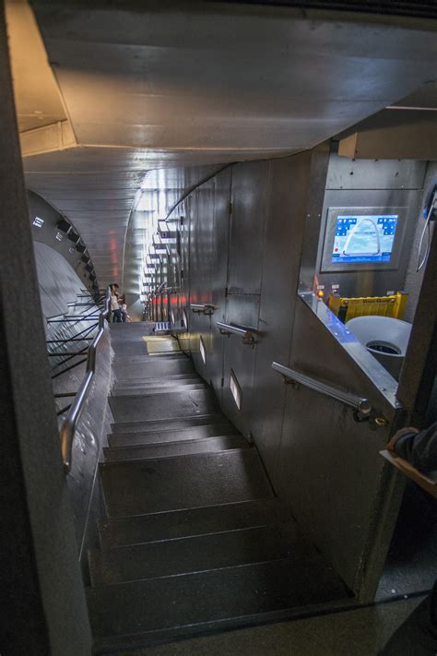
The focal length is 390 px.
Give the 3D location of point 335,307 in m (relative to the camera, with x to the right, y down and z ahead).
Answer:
(0.92, -0.16, 3.07)

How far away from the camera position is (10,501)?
3.40 ft

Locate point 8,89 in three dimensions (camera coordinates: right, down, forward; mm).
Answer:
(-484, -551, 896)

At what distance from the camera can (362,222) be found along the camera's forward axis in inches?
116

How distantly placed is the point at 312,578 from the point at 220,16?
99.6 inches

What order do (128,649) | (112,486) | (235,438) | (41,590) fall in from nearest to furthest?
1. (41,590)
2. (128,649)
3. (112,486)
4. (235,438)

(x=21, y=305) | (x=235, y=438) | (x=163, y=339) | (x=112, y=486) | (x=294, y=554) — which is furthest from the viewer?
(x=163, y=339)

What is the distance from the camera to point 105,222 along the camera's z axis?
37.1 feet

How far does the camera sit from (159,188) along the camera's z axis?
25.9 ft

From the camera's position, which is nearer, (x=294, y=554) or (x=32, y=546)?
(x=32, y=546)

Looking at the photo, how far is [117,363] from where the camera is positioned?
643 cm

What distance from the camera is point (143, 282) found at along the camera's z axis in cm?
1820

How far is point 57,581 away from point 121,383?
442 centimetres

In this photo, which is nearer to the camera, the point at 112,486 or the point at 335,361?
the point at 335,361

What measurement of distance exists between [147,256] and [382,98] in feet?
46.8

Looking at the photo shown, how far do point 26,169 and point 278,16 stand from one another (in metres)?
2.78

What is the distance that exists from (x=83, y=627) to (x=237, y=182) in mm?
3303

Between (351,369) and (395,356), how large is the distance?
19.3 inches

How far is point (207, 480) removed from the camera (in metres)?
3.22

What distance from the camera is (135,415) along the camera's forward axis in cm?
447

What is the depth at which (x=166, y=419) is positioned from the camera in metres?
4.45

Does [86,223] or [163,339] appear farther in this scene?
[86,223]

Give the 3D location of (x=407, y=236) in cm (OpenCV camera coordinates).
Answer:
(150, -72, 308)
